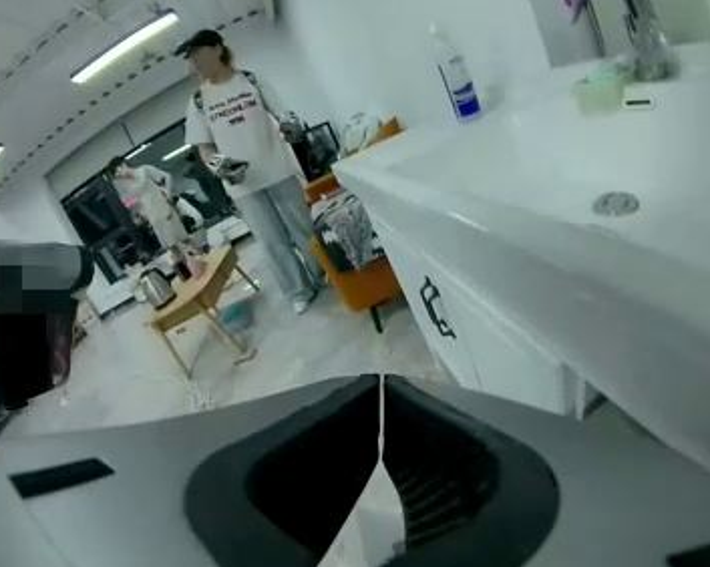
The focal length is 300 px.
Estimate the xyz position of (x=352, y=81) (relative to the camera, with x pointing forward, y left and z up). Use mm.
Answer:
(1815, 40, 1388)

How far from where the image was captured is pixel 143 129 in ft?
11.778

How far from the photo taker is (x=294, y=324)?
1.815 m

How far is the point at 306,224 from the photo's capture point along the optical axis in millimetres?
1806

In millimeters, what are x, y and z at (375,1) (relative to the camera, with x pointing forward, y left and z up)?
(931, -56, 1161)

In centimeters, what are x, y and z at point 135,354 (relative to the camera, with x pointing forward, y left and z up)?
(258.0, 202.8, -72.1)

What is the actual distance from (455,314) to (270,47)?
4.338 meters

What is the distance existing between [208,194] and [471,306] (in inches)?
186.78

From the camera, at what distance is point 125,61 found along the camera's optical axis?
8.633 ft

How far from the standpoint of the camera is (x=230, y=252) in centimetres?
218.8

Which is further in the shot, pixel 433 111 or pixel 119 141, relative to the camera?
pixel 119 141

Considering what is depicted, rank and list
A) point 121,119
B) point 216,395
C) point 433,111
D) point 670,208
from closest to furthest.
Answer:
1. point 670,208
2. point 433,111
3. point 216,395
4. point 121,119

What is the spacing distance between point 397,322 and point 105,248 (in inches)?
204.95

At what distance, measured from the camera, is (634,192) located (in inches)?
11.96

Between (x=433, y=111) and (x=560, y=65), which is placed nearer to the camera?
(x=560, y=65)

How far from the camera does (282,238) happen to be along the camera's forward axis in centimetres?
183.0

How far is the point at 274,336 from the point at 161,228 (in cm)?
248.5

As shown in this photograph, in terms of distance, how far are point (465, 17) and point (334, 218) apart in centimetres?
80.8

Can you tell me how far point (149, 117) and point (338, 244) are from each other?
430.1 cm

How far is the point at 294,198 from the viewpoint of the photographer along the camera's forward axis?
1.725 m

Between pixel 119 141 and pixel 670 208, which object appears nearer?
pixel 670 208

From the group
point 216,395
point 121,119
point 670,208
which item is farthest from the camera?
point 121,119

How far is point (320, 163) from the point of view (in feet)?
12.287
